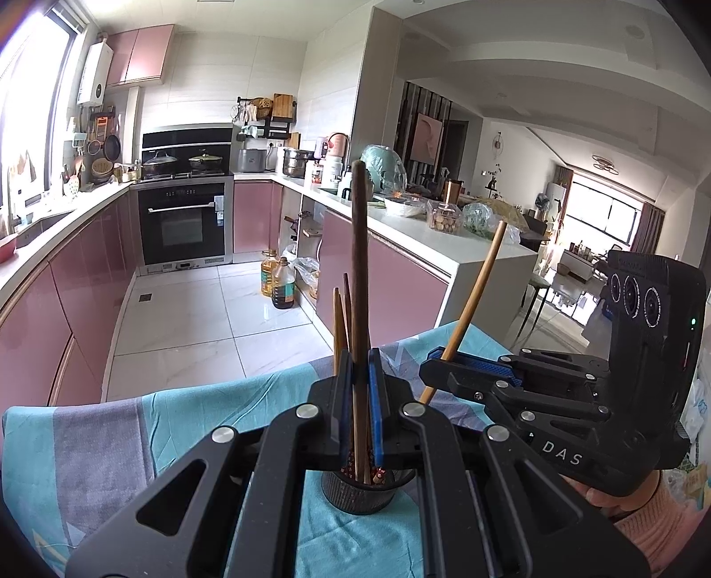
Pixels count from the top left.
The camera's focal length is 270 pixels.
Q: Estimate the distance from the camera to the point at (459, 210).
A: ~1.03 m.
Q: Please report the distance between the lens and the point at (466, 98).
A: ~3.07 m.
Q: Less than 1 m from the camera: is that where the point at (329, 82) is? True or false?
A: False.
